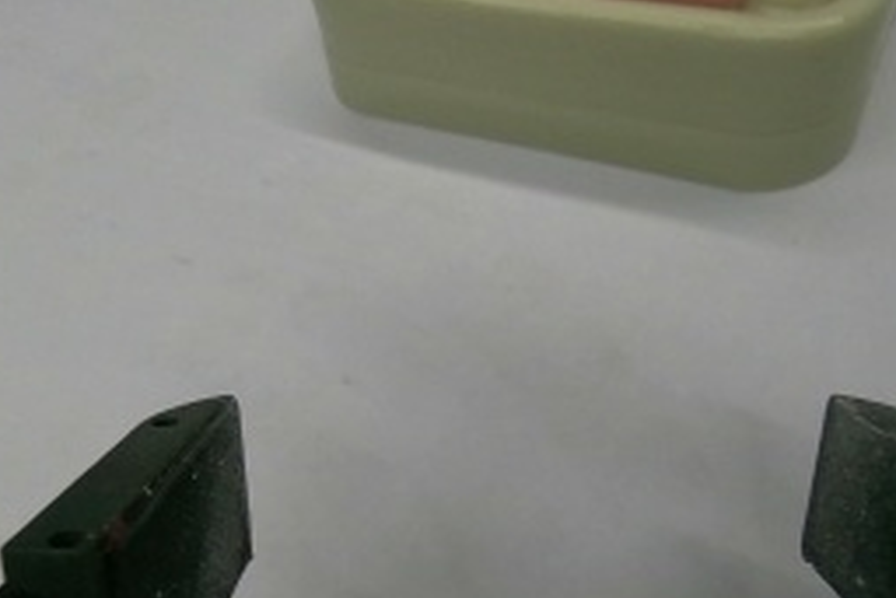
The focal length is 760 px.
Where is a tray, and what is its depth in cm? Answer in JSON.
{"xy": [600, 82], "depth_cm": 14.8}
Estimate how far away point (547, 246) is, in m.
0.154
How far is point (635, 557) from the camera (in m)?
0.119
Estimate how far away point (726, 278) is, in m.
0.143
